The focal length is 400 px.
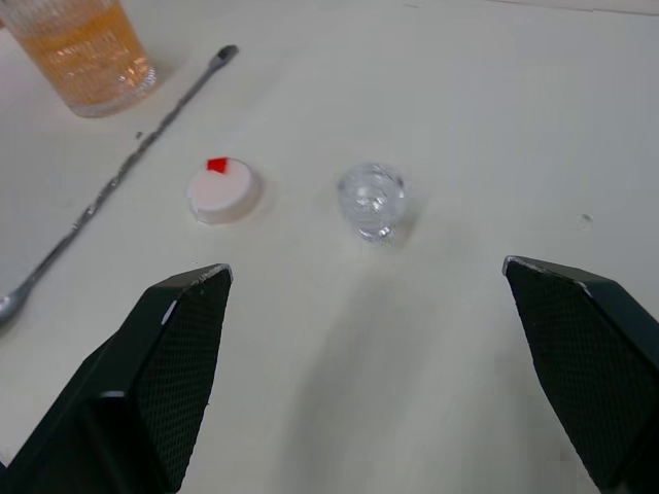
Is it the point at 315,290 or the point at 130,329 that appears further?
the point at 315,290

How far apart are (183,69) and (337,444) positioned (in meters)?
0.286

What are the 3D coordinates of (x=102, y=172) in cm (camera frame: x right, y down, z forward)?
(-13.8, -4.5, 24.6)

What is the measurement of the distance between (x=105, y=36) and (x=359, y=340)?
248mm

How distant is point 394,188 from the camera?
19.3 centimetres

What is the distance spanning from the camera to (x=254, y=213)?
0.684 feet

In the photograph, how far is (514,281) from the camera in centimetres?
10.0

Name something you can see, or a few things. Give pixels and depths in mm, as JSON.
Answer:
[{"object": "cap", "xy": [219, 191], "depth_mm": 215}]

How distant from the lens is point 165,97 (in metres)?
0.289

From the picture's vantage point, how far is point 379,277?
0.175m

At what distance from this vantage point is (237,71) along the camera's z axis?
0.961 ft

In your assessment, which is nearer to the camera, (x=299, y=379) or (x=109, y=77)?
(x=299, y=379)

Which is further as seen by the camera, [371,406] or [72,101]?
[72,101]

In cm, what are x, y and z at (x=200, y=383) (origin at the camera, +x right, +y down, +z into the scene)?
(-2.5, 2.7, 7.9)

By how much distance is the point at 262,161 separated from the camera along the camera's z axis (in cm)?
23.1

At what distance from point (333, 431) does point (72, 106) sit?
28.6 cm

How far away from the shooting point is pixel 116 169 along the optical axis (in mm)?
246

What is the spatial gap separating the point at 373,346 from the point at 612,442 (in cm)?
9.7
